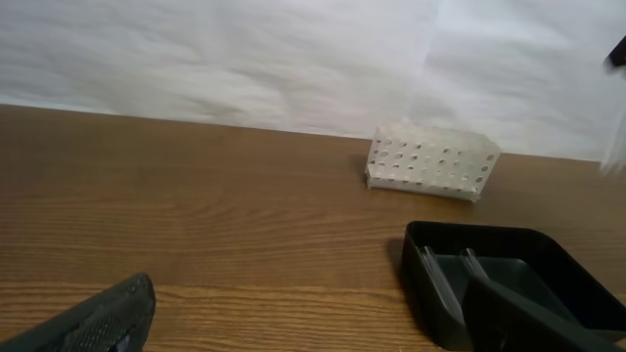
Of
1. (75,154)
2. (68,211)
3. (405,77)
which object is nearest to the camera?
(68,211)

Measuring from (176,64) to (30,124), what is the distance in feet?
0.836

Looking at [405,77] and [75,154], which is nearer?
[75,154]

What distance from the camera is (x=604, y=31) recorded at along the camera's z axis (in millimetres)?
581

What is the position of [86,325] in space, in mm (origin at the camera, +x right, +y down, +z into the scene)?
(-48, 32, 69)

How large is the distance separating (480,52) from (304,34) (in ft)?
1.085

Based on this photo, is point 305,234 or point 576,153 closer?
point 305,234

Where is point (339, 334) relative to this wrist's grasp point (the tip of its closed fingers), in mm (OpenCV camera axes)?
(28, 102, 179)

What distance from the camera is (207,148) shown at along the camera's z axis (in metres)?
0.532

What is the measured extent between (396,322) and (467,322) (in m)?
0.223

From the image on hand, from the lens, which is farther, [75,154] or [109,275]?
[75,154]

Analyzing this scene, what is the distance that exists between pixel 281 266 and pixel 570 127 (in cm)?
72.4

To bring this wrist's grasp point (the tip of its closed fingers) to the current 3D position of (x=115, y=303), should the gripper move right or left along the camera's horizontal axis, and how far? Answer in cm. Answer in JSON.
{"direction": "left", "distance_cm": 4.8}

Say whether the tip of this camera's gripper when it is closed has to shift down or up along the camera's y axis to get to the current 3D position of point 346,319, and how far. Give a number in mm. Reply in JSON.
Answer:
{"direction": "down", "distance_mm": 95}

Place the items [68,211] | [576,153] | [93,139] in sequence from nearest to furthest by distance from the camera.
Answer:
[68,211] → [93,139] → [576,153]

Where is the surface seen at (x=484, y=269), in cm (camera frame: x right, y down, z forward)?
(20.7, 10.8, 36.8)

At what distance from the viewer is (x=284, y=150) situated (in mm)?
563

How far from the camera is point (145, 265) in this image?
1.016 ft

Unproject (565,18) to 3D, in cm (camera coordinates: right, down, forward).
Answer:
(46.4, -28.5, 56.4)

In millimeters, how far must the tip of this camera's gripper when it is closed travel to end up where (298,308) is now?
214

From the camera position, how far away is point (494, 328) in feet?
0.263

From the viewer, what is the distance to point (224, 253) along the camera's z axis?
337 mm

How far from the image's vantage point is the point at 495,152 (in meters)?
0.468

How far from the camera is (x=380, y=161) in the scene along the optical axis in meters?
0.479

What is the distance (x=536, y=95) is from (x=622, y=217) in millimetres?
266

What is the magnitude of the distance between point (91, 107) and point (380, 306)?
60.8 cm

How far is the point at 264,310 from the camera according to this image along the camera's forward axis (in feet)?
0.936
